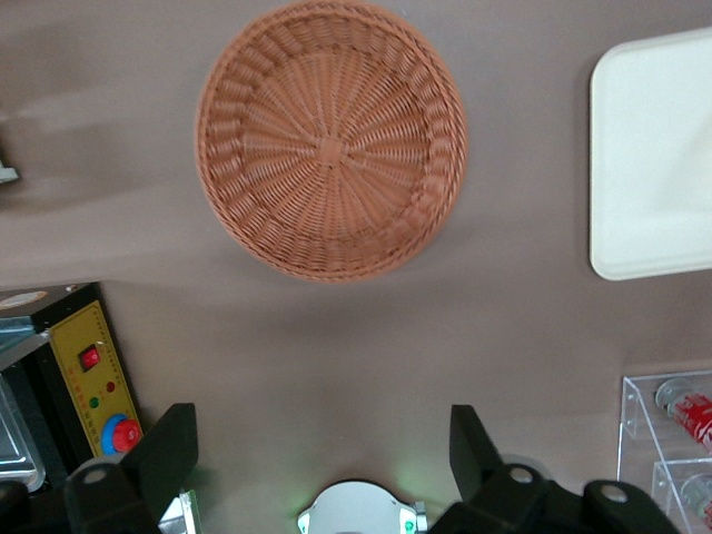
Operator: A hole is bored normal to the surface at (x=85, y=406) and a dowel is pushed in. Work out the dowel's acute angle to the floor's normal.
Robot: about 89°
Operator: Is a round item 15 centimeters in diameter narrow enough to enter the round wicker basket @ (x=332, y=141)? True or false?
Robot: true
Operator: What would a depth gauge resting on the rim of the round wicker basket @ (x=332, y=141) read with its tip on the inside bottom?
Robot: about 5 centimeters
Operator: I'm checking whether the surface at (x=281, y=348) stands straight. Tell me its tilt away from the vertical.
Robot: about 90°
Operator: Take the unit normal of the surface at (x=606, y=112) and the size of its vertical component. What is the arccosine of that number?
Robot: about 4°
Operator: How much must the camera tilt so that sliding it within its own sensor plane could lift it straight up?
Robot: about 72°
